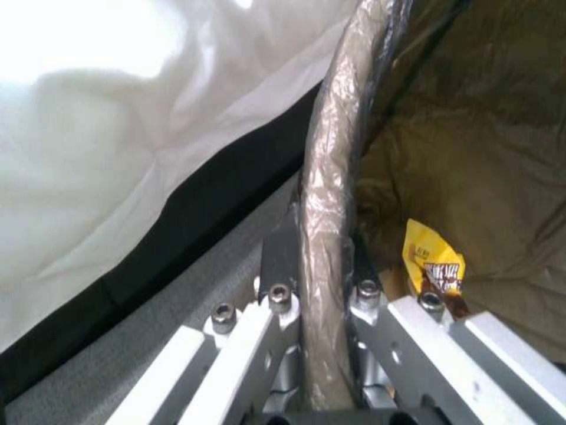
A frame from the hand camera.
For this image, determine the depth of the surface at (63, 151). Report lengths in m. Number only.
0.133
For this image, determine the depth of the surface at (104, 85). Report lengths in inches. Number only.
5.3
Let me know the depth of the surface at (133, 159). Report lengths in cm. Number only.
17.2
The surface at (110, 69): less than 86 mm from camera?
No.
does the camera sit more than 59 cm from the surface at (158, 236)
No.
